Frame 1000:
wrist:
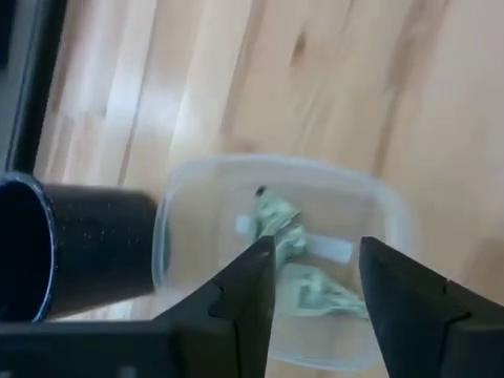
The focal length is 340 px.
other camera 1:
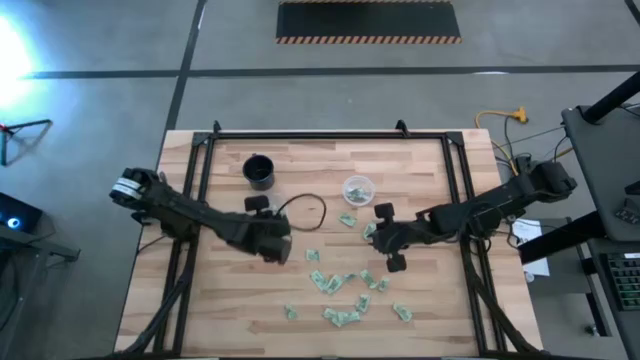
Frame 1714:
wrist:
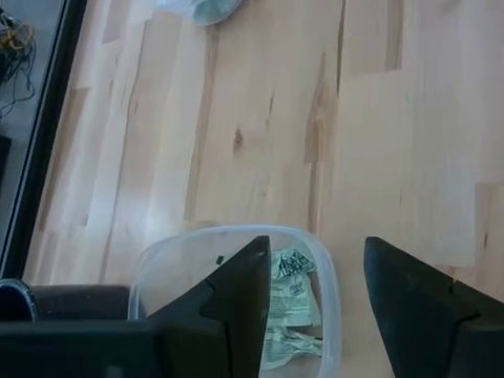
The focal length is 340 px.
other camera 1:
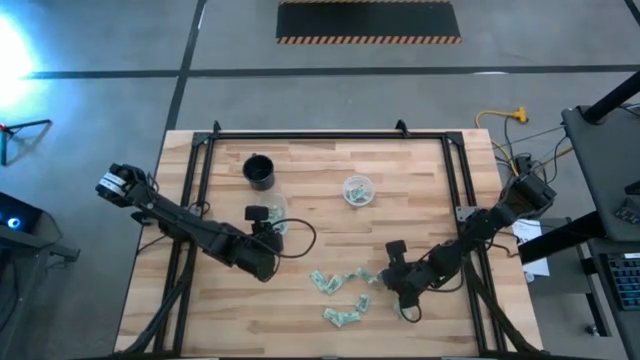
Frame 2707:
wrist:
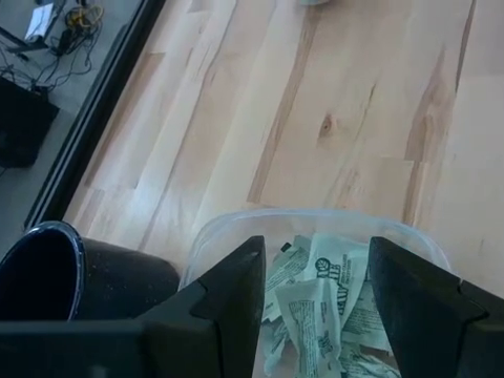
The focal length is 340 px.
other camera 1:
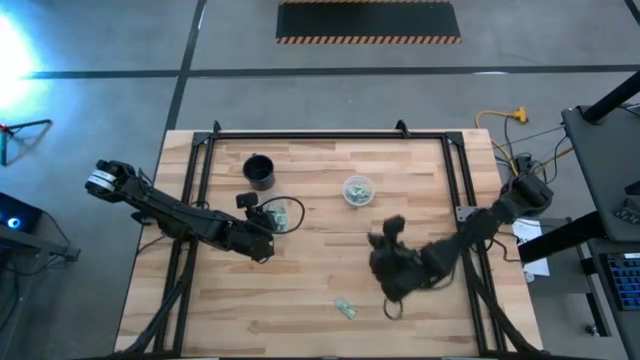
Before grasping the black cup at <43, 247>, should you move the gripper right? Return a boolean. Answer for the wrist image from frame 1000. false
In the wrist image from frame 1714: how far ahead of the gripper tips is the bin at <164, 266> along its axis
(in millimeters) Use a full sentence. Counting only the direction the gripper points, the bin at <164, 266> is ahead of the jaw tips by 152 millimeters.
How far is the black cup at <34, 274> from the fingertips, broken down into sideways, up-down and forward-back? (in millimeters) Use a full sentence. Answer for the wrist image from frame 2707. The three-part move needed to put the fingertips on the black cup at <34, 274> is 183 millimeters left, 75 millimeters down and 98 millimeters forward.
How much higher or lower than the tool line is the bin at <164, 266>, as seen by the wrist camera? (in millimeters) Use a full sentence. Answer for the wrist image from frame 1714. According to the wrist camera, the bin at <164, 266> sits relative to the claw's center line at 101 millimeters down.
